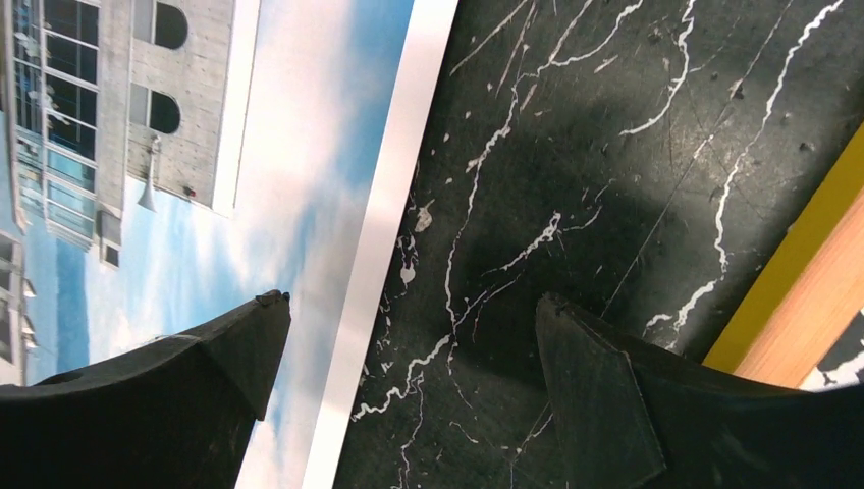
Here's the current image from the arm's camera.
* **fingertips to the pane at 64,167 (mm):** 199
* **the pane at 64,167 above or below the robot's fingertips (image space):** above
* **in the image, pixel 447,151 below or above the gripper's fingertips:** above
